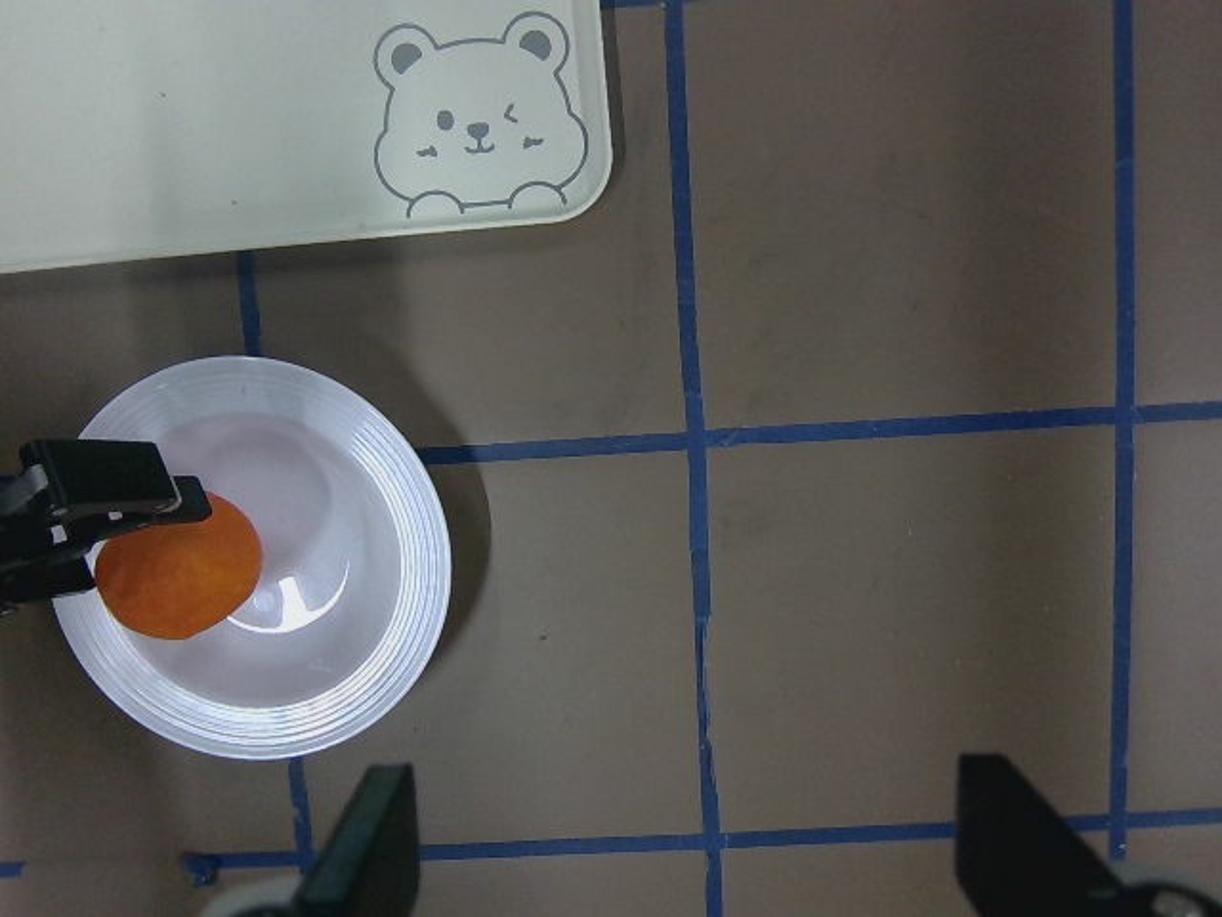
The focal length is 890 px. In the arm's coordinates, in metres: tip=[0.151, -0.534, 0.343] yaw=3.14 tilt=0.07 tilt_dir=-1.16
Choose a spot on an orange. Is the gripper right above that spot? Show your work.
Orange: at (172, 581)
Where the gripper would land: (654, 528)
Offset right in the picture ≈ -0.240 m
Offset up in the picture ≈ -0.012 m
Picture right, in the arm's axes = (cos(yaw), sin(yaw)) = (cos(3.14), sin(3.14)) = (-1.000, 0.002)
Picture up, in the arm's axes = (-sin(yaw), cos(yaw)) = (-0.002, -1.000)
Move = offset right × picture right + offset up × picture up = -0.240 × (-1.000, 0.002) + (-0.012) × (-0.002, -1.000) = (0.240, 0.012) m
Target = tip + move = (0.151, -0.534) + (0.240, 0.012) = (0.391, -0.522) m
Length of the move = √(0.240² + 0.012²) = 0.240 m
Lined up (within 0.02 m)? 0.240 ≥ 0.02, so no
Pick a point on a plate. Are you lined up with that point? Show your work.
Plate: at (333, 639)
Where the gripper would land: (654, 528)
Offset right in the picture ≈ -0.186 m
Offset up in the picture ≈ -0.059 m
Picture right, in the arm's axes = (cos(yaw), sin(yaw)) = (cos(3.14), sin(3.14)) = (-1.000, 0.002)
Picture up, in the arm's axes = (-sin(yaw), cos(yaw)) = (-0.002, -1.000)
Move = offset right × picture right + offset up × picture up = -0.186 × (-1.000, 0.002) + (-0.059) × (-0.002, -1.000) = (0.186, 0.059) m
Target = tip + move = (0.151, -0.534) + (0.186, 0.059) = (0.337, -0.475) m
Length of the move = √(0.186² + 0.059²) = 0.195 m
Lined up (within 0.02 m)? 0.195 ≥ 0.02, so no
